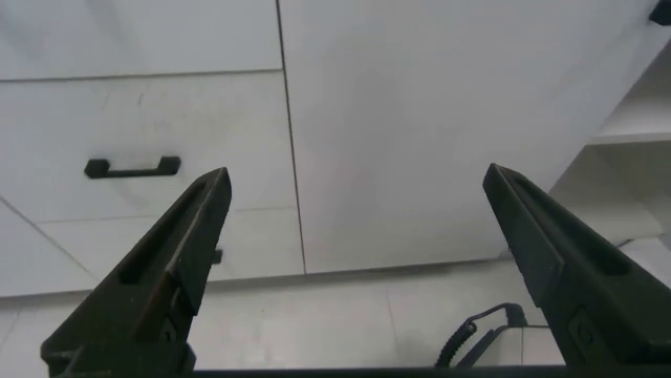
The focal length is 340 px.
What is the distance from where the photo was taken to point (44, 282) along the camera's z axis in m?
0.599

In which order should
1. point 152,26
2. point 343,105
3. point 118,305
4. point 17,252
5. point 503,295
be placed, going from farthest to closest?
1. point 503,295
2. point 17,252
3. point 343,105
4. point 152,26
5. point 118,305

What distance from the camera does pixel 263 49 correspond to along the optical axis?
0.312 metres

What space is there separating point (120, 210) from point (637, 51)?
25.35 inches

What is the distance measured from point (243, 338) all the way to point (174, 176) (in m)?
0.409

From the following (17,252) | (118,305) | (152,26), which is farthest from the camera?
(17,252)

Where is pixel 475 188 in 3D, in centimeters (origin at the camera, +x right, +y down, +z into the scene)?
(20.9, -0.9, 51.2)

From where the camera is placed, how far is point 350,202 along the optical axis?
50.7 cm

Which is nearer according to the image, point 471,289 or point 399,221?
point 399,221

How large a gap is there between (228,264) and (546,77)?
54.9 centimetres

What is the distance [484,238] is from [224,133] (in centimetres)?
49.9

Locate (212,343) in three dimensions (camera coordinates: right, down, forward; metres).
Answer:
(-0.247, 0.299, 0.684)

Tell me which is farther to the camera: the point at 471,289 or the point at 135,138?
the point at 471,289

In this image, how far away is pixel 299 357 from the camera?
677mm

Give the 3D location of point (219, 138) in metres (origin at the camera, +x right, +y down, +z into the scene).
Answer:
(-0.131, -0.064, 0.387)

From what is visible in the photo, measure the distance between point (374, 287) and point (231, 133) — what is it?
51.3cm

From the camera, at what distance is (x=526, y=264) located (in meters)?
0.100

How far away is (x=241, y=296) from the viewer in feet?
2.434

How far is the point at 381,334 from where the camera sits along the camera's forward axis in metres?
0.708

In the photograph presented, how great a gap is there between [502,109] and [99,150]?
1.525ft

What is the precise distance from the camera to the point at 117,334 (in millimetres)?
64

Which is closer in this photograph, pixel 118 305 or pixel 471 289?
pixel 118 305

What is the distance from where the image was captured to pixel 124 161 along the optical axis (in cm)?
40.2
